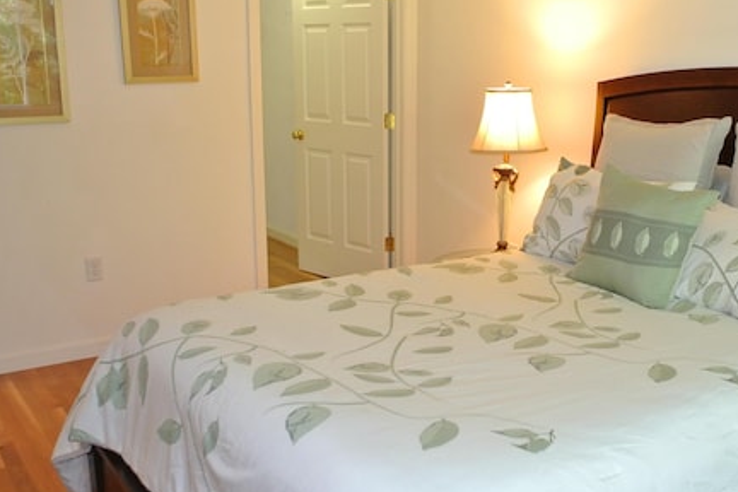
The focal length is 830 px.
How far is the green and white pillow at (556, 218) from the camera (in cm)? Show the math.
Edge pixels: (580, 164), (548, 258)
True size ≈ 37.5 cm
Apparent size = √((580 − 548)² + (258 − 164)²) = 99 px
Distance from the camera = focal length × true size ÷ apparent size = 830 × 37.5 ÷ 99 = 314.4 cm
